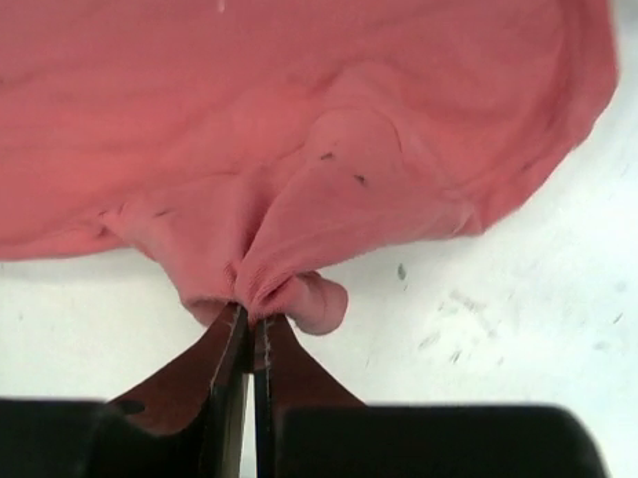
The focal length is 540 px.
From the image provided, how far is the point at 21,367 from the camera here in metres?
0.38

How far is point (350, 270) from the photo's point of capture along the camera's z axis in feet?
1.13

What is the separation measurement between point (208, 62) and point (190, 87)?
19mm

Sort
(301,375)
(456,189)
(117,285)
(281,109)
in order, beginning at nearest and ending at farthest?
(301,375) < (456,189) < (281,109) < (117,285)

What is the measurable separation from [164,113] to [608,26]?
0.26m

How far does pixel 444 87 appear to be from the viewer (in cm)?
30.7

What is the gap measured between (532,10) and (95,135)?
0.27 m

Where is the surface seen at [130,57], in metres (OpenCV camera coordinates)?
(-0.121, -0.117, 0.339)

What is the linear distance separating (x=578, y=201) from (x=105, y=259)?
0.30m

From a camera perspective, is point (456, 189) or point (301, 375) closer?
point (301, 375)

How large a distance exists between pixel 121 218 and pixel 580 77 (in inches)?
10.73

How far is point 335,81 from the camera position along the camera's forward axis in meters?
0.32

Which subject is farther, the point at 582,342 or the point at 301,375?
the point at 582,342

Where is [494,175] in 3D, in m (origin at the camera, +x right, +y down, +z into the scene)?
(0.095, -0.035, 0.303)

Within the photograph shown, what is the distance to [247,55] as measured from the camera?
33.0 centimetres

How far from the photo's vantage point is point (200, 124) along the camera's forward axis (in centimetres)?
33.7

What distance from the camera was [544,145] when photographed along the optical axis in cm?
30.3

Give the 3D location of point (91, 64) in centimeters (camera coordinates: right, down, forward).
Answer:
(-14.9, -11.5, 34.3)

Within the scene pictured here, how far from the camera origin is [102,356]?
37.2 cm

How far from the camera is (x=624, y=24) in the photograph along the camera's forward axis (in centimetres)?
30.4

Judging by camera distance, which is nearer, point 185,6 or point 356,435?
point 356,435

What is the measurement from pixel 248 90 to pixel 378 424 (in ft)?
1.05

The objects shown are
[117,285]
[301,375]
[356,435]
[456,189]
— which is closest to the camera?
[356,435]
